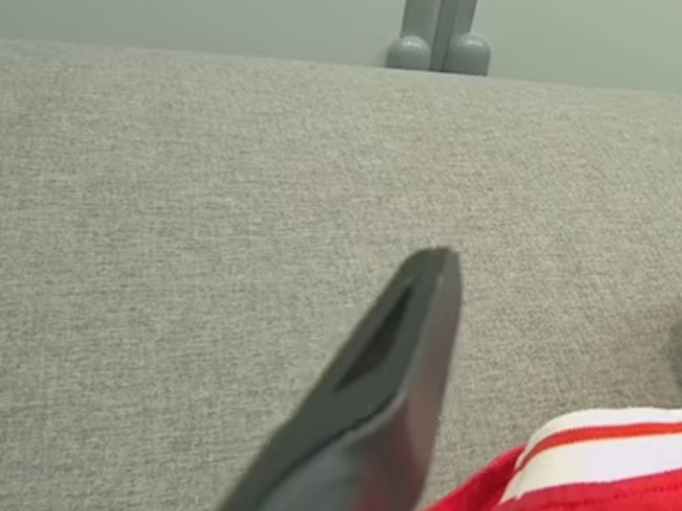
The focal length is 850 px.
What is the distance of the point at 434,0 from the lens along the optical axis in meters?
0.707

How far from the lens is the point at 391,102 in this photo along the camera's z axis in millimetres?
377

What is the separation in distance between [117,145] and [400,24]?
1.510 ft

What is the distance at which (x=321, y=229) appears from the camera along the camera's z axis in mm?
294

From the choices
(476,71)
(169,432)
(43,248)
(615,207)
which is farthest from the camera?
(476,71)

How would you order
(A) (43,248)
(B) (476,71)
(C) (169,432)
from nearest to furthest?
1. (C) (169,432)
2. (A) (43,248)
3. (B) (476,71)

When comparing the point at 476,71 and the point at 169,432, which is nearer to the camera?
the point at 169,432

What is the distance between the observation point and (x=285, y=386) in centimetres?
24.0

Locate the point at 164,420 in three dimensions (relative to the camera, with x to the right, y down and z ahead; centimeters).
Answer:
(-4.2, 4.1, 22.9)

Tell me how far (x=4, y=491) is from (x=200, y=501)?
41 mm

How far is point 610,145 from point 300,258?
0.559 ft

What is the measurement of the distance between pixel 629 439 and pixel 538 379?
8.2 centimetres

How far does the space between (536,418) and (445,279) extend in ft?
0.473

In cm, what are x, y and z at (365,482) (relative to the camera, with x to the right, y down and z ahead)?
(0.3, 2.2, 8.5)

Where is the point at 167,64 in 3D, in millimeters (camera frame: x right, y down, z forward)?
(-67, -78, 375)

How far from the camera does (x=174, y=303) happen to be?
260 mm

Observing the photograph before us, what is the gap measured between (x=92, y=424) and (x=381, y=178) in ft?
0.460

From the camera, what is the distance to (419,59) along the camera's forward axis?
2.362 ft

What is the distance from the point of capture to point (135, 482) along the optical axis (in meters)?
0.215

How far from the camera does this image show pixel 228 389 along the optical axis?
0.782 ft

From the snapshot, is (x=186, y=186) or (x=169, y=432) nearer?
(x=169, y=432)

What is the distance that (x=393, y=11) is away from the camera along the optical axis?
28.45 inches
